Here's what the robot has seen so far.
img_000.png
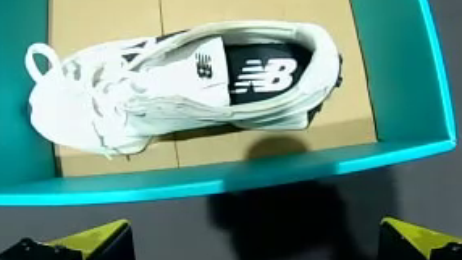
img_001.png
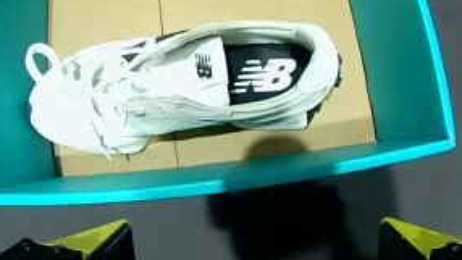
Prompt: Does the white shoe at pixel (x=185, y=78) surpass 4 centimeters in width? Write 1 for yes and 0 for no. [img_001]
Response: 1

